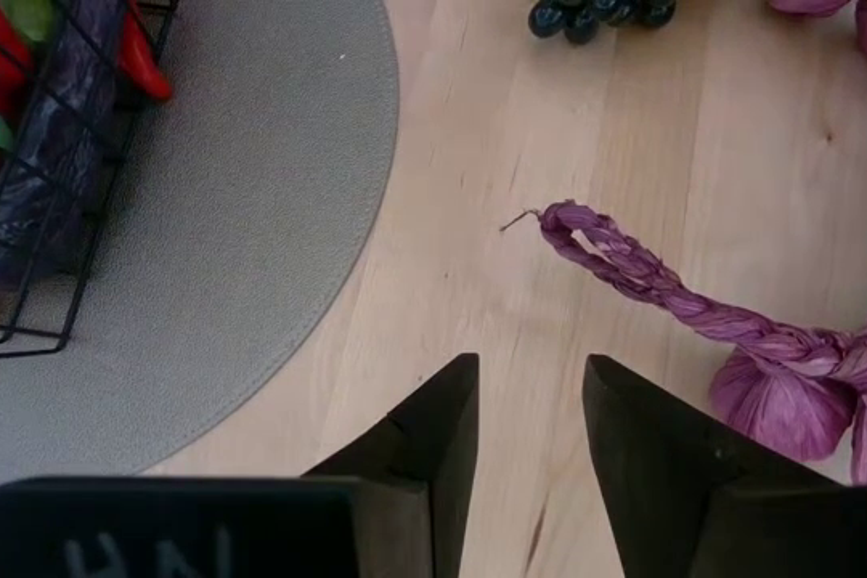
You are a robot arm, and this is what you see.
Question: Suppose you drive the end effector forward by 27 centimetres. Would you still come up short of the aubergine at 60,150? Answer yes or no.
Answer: No

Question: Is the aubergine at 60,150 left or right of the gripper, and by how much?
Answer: Left: 186 millimetres

